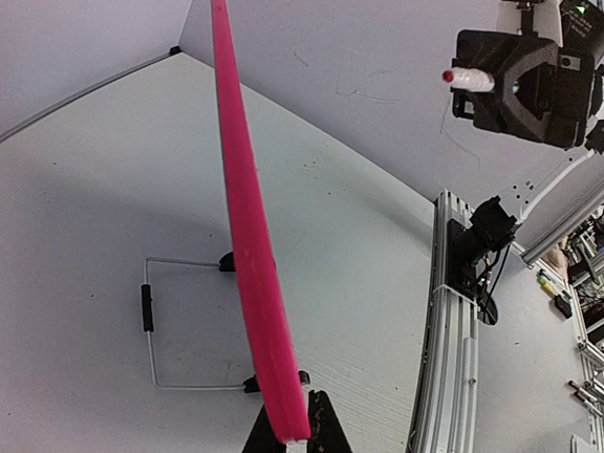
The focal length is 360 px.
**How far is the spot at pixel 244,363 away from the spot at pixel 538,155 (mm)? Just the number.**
727

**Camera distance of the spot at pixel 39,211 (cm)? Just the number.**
36.7

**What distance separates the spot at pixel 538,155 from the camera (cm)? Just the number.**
66.6

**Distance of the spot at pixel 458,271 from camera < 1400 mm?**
Yes

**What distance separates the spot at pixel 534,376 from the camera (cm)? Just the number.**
56.0

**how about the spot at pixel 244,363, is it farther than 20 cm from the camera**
Yes

